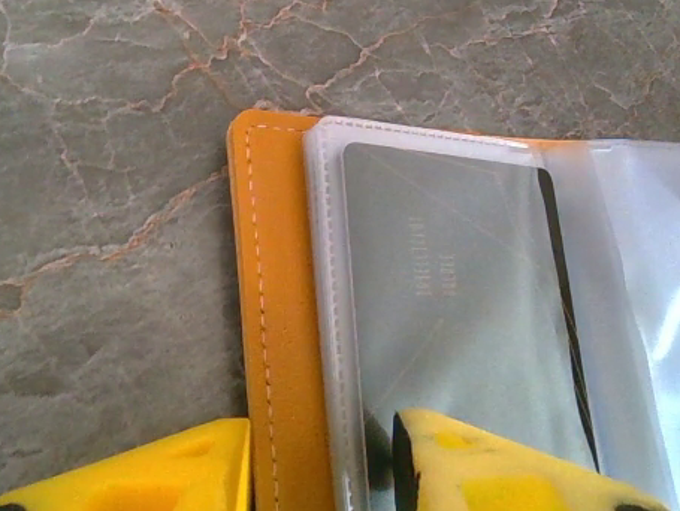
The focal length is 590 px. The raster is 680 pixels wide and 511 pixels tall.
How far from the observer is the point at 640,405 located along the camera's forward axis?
0.12m

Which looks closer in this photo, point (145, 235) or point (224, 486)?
point (224, 486)

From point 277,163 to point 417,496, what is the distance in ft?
0.20

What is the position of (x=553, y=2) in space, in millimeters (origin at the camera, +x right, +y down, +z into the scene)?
(58, -69, 159)

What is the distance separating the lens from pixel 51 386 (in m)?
0.09

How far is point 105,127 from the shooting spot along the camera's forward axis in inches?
3.93

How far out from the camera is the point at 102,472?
0.07 m

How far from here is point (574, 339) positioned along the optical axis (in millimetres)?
123

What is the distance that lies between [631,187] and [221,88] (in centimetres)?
9.2

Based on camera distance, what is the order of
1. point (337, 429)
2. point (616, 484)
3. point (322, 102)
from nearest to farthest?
point (616, 484) < point (337, 429) < point (322, 102)

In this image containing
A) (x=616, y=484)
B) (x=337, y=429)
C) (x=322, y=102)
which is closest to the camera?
(x=616, y=484)

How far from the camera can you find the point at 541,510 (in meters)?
0.07

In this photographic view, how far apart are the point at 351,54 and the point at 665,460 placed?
0.10 metres

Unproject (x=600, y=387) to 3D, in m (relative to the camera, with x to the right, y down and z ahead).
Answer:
(0.053, 0.027, 0.123)

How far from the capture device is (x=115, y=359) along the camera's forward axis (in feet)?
0.31

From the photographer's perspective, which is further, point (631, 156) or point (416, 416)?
point (631, 156)

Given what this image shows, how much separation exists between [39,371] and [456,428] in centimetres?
6.2

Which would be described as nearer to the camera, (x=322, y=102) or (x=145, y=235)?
(x=145, y=235)

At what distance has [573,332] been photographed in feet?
0.41

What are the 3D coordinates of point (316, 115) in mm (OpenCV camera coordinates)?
(-5, -29, 119)

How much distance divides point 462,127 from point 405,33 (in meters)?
0.03

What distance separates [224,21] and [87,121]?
35mm

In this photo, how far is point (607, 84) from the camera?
161 mm
